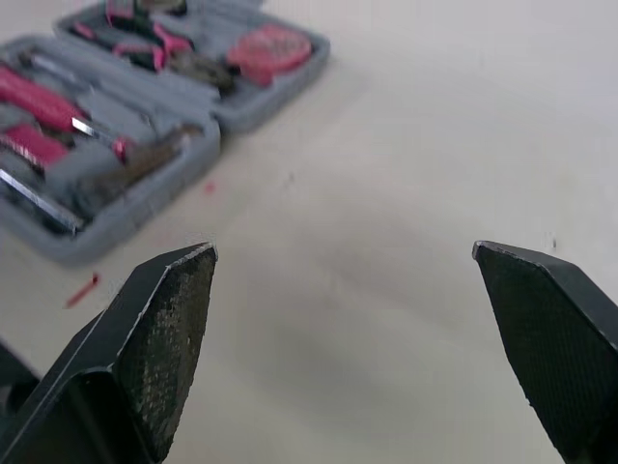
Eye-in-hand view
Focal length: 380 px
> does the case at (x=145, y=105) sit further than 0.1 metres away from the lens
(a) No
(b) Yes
b
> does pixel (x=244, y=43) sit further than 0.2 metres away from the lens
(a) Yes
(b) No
a
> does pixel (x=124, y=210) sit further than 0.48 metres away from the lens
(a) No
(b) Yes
a
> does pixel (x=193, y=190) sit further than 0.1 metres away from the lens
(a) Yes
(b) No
a
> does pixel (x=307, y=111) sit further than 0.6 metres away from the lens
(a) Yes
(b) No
b
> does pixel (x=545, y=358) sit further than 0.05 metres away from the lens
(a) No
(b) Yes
b
